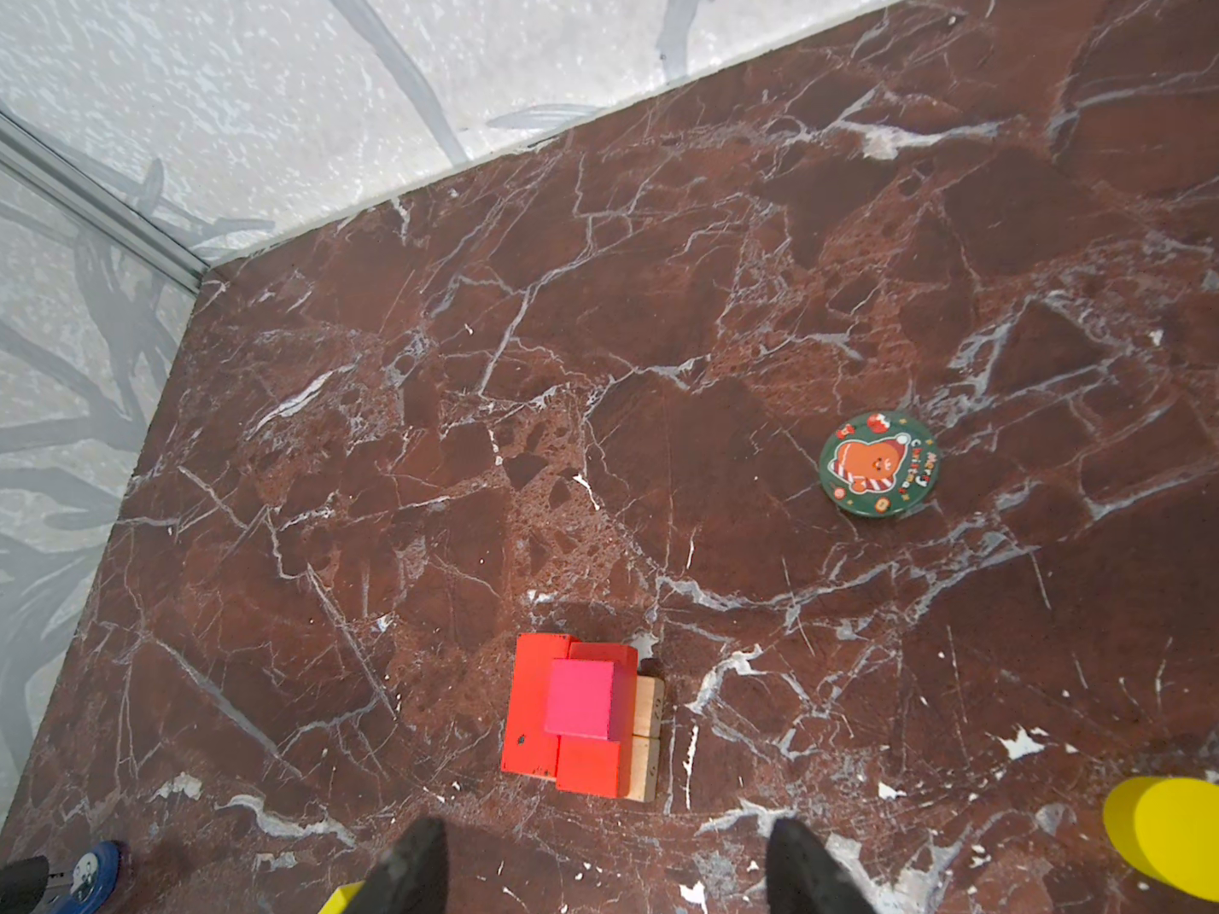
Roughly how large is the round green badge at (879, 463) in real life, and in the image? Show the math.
Physical size ≈ 4.8 cm
Edges: (879, 411), (879, 517)
Size in pixels = 517 - 411 = 106 px
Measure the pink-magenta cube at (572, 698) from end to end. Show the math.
Physical size ≈ 3.2 cm
Edges: (547, 696), (618, 702)
Size in pixels = √((618 - 547)² + (702 - 696)²) = 71 px
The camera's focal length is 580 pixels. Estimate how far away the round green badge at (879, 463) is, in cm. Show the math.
Distance = focal length × physical size / size in pixels = 580 × 4.8 / 106 = 26.3 cm
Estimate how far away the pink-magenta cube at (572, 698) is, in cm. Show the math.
Distance = focal length × physical size / size in pixels = 580 × 3.2 / 71 = 26.1 cm
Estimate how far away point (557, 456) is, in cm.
35.0
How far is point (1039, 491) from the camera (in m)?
0.24
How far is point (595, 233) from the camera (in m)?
0.40
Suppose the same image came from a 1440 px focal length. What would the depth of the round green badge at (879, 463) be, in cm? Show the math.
Distance = focal length × physical size / size in pixels = 1440 × 4.8 / 106 = 65.2 cm
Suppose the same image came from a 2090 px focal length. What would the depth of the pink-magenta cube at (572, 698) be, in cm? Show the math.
Distance = focal length × physical size / size in pixels = 2090 × 3.2 / 71 = 94.2 cm
